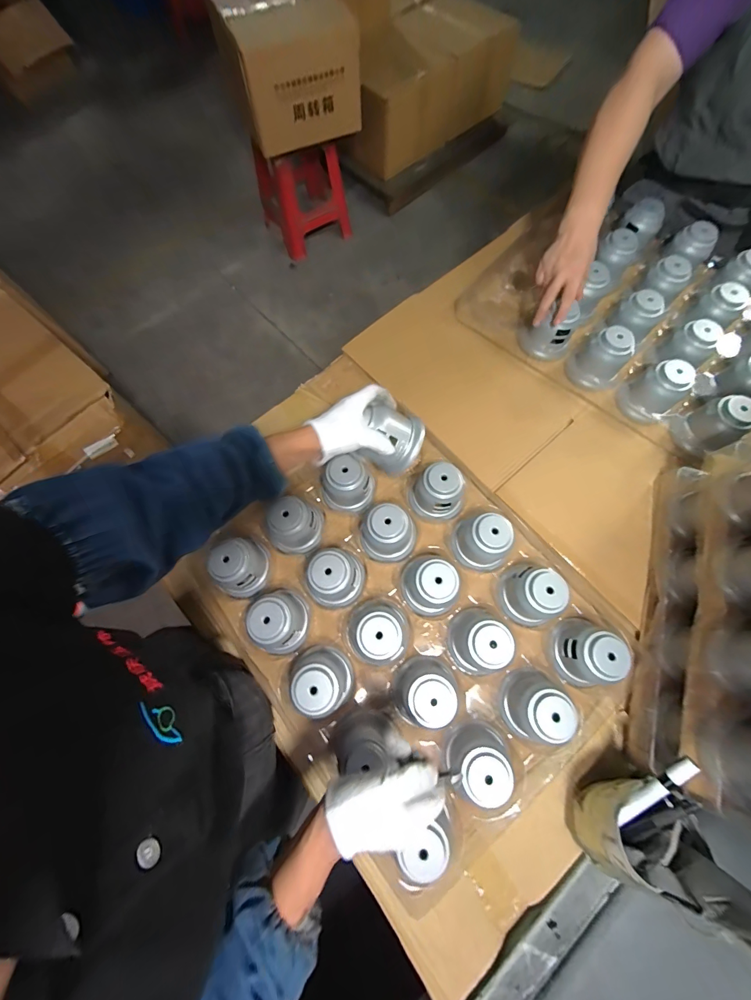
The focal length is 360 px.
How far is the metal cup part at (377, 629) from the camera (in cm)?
50.6
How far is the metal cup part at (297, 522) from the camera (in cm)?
56.0
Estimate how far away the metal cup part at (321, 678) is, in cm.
48.8
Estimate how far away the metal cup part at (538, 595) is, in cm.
51.0
